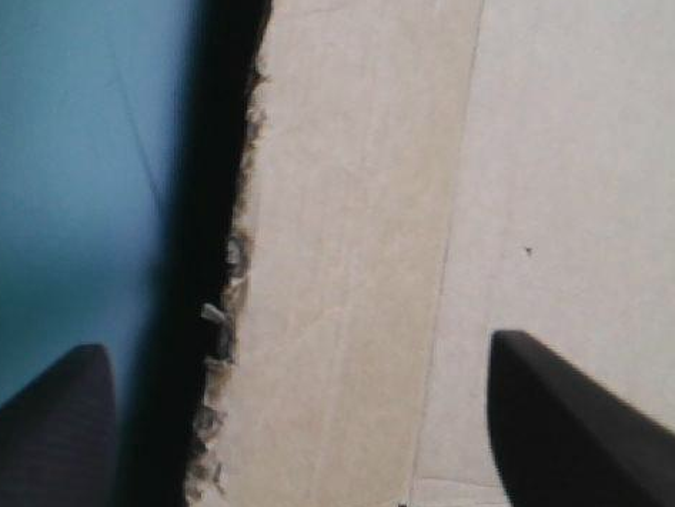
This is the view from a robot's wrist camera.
Q1. How far is pixel (10, 52) from me, looking through this camera in cm? Reply in plain English.
A1. Around 16.2 centimetres.

Q2. What is the distance between pixel (451, 482) and pixel (150, 494), measured point to point in cm? Reply in plain English.
A2. Estimated: 11.6 centimetres.

Q3. What is the distance between the camera and pixel (47, 459) in cm? Reply in plain English.
A3. I'd say 9.2 centimetres.

Q4. closer to camera: pixel (533, 353) or pixel (440, 460)? Reply in plain English.
A4. The nearer one is pixel (533, 353).

Q5. distance camera pixel (451, 482)
(in cm) Reply in plain English.
A5. Approximately 26.0 centimetres.

